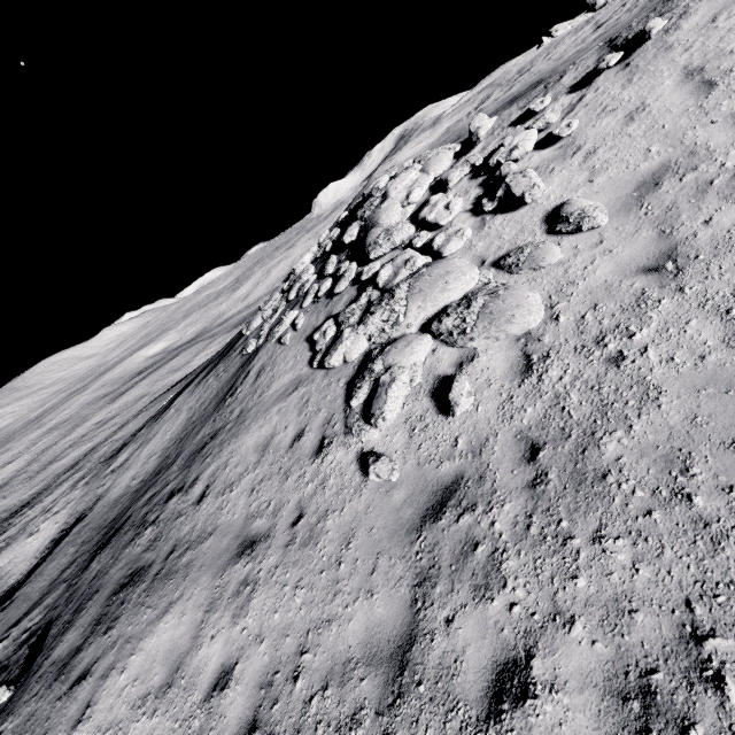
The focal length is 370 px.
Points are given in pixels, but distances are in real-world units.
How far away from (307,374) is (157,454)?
1063cm

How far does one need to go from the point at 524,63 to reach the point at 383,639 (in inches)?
1364

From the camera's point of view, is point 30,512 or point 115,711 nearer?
point 115,711

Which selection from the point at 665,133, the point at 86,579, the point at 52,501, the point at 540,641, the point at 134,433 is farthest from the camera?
the point at 52,501

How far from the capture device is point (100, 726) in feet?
19.0

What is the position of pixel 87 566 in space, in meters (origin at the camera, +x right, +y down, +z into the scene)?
(-8.83, 6.29, 11.61)

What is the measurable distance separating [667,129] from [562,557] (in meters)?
7.31

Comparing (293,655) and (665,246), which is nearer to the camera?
(293,655)

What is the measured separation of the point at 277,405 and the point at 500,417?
6319 mm

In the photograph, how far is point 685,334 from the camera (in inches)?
167

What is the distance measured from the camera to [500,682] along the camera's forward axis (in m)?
3.27

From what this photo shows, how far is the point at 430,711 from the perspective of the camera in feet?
11.3

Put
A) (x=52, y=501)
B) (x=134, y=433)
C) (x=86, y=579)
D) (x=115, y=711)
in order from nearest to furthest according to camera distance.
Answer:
(x=115, y=711)
(x=86, y=579)
(x=134, y=433)
(x=52, y=501)

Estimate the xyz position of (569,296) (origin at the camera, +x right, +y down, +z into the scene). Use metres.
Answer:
(3.07, -1.08, 5.61)

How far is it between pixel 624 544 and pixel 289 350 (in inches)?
388

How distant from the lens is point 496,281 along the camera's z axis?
659 cm

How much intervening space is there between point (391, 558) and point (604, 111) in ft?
31.8

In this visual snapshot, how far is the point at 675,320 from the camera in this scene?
4398 mm

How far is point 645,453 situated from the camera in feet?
12.3

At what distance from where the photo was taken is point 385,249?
10.2 meters

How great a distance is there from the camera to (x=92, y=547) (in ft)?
42.6

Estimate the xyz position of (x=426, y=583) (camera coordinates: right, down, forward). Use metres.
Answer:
(0.69, 2.52, 4.27)

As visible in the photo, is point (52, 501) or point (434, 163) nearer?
point (434, 163)
